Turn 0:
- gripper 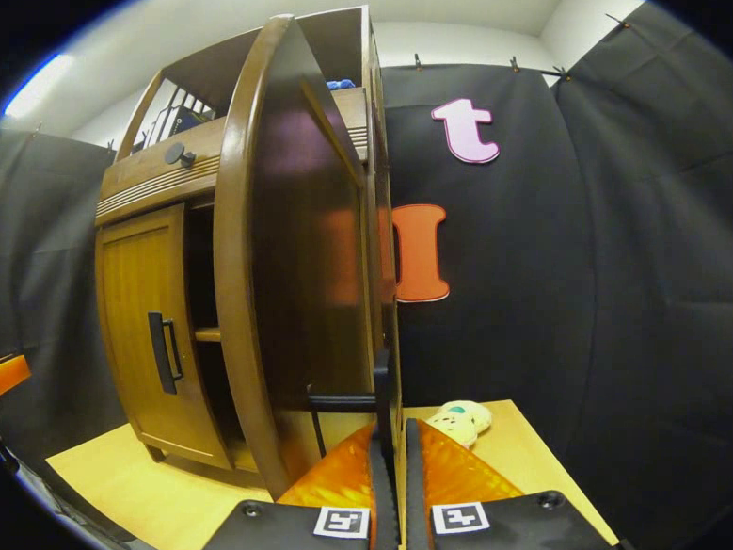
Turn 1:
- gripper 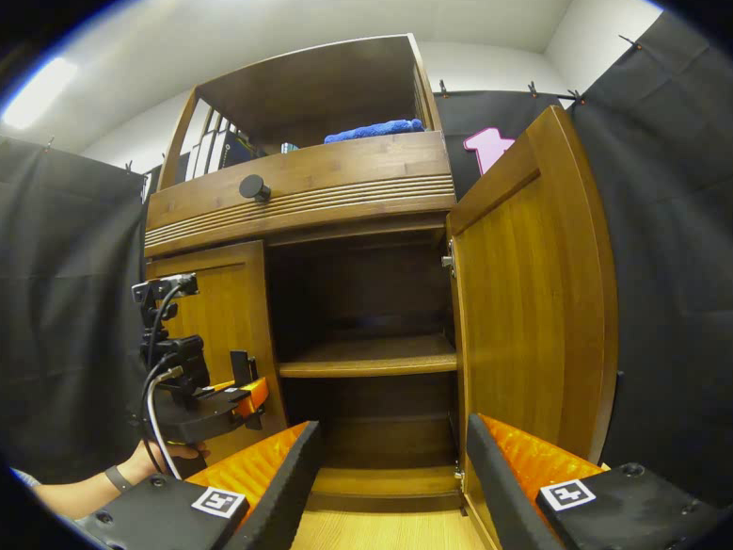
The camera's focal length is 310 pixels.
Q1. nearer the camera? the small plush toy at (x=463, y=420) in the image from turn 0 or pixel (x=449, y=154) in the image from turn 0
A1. the small plush toy at (x=463, y=420) in the image from turn 0

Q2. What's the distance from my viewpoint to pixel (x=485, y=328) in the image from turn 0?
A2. 862 mm

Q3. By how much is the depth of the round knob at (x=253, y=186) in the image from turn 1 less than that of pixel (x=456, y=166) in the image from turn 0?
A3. 488 mm

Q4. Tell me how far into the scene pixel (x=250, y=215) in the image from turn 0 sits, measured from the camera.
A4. 101 mm

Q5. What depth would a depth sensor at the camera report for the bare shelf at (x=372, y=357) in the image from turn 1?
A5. 481 mm

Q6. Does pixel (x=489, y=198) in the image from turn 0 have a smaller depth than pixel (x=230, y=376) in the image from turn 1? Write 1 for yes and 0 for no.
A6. 0

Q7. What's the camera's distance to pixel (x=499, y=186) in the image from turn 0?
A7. 870 mm

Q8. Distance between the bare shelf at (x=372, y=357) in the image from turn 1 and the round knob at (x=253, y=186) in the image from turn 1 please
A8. 356 mm

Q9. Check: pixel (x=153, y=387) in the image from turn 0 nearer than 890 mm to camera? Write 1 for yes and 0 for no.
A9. 1

